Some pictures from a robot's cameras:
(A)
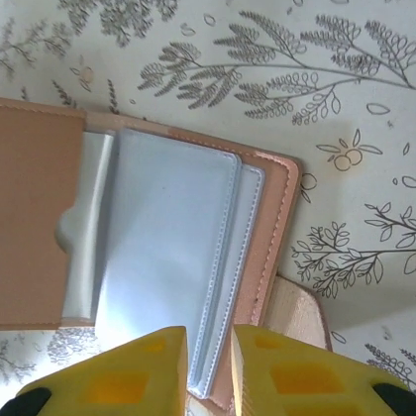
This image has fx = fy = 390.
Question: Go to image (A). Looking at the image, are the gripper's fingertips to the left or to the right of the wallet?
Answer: Right

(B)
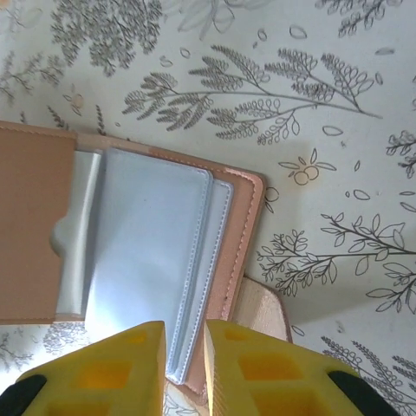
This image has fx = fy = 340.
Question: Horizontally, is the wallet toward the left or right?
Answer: Left

